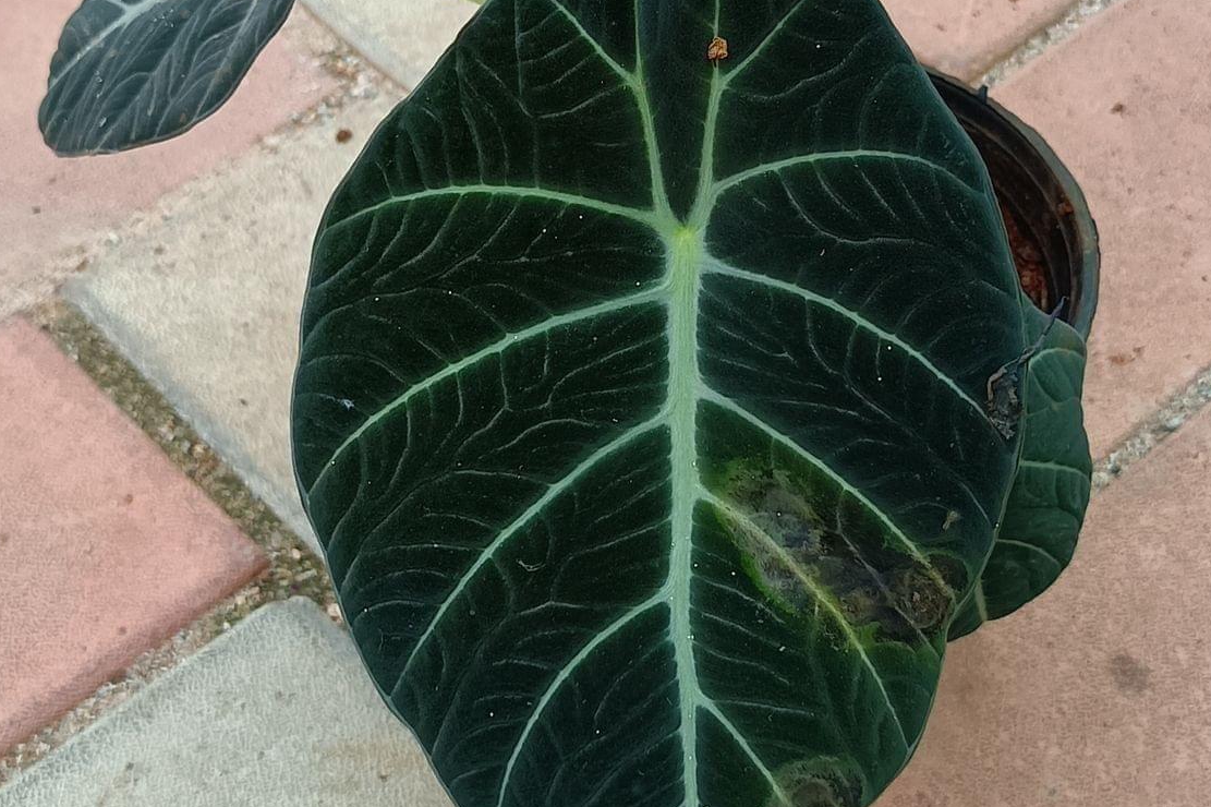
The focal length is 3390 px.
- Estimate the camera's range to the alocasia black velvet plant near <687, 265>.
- 22.5 inches
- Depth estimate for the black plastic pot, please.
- 27.4 inches
